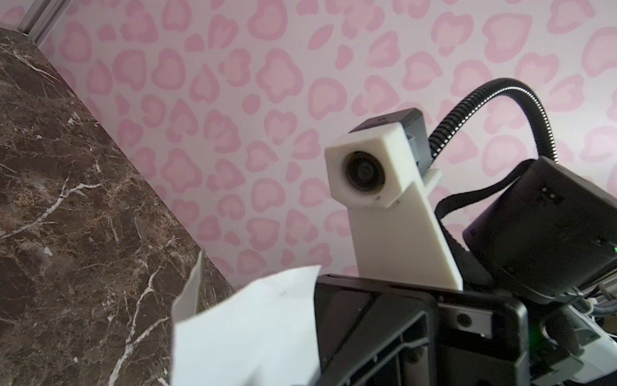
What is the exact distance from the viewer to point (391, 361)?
0.155 metres

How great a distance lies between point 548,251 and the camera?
0.685 ft

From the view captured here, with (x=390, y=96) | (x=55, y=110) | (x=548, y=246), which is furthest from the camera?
(x=390, y=96)

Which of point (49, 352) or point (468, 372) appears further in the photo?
point (49, 352)

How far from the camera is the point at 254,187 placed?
68.0 centimetres

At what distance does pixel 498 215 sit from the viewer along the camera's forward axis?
0.225 metres

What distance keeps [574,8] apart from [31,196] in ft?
2.779

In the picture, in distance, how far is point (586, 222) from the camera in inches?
7.89

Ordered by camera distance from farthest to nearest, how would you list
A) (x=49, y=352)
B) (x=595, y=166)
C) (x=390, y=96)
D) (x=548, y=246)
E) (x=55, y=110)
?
(x=595, y=166), (x=390, y=96), (x=55, y=110), (x=49, y=352), (x=548, y=246)

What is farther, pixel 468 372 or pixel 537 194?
pixel 537 194

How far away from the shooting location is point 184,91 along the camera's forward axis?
0.626 meters

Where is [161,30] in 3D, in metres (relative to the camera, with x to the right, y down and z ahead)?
(-0.280, -0.287, 0.598)

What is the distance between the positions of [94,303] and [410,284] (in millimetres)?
336

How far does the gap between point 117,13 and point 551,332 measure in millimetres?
732

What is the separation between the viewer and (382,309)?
0.522ft

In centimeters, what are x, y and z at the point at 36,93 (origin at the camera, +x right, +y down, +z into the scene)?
(-42.8, -15.0, 45.3)

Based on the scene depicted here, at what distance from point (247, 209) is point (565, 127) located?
1.883 ft

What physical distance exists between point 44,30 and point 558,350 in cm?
82.3

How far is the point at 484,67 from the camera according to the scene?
66.4 cm

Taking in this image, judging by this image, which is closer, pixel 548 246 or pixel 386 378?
pixel 386 378

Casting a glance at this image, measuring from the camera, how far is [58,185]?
384mm

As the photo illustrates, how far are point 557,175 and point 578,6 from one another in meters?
0.591

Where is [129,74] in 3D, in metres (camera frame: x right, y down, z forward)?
(-0.354, -0.221, 0.608)
